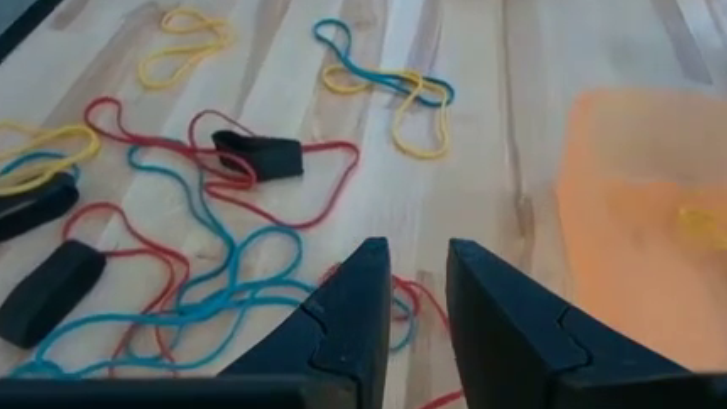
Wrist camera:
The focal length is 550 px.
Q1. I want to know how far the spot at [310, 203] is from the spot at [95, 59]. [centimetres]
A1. 21.4 cm

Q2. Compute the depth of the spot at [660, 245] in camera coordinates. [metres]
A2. 0.319 m

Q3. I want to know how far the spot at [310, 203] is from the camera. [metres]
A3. 0.332 m

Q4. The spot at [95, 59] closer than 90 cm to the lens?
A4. Yes

